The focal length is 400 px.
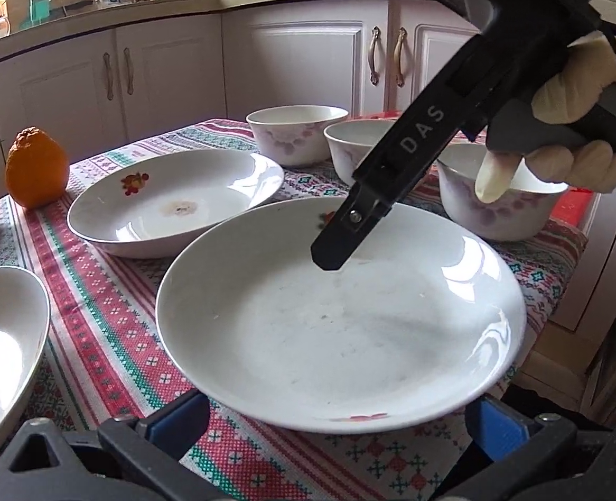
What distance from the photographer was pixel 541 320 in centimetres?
20.6

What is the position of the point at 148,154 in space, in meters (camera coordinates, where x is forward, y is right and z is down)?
(0.508, -0.222, -0.138)

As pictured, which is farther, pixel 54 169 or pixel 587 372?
pixel 587 372

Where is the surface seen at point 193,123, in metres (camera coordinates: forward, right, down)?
(1.227, -0.381, -0.426)

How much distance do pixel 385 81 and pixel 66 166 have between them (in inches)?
28.11

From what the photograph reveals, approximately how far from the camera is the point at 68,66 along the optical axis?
84.1 cm

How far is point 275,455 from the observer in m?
0.142

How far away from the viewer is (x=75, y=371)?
0.181 meters

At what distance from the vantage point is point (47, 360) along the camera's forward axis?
187mm

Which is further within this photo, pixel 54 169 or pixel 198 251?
pixel 54 169

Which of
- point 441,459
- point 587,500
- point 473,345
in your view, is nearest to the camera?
point 587,500

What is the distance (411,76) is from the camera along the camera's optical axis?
82.5 centimetres

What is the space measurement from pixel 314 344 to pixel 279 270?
0.215 ft

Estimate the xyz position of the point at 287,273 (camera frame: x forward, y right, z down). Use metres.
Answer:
(0.238, -0.013, 0.014)

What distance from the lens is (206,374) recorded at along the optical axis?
140 millimetres

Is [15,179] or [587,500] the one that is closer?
[587,500]

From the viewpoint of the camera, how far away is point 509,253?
0.267 metres

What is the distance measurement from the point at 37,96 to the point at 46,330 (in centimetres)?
99.1

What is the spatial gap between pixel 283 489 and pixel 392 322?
10.0 centimetres

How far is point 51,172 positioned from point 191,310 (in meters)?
0.324

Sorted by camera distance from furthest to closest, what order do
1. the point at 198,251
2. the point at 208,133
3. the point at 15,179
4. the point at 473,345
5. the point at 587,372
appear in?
the point at 587,372 > the point at 208,133 > the point at 15,179 > the point at 198,251 > the point at 473,345

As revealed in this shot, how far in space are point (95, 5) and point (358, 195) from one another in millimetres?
1573

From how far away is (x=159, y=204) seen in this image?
13.67 inches
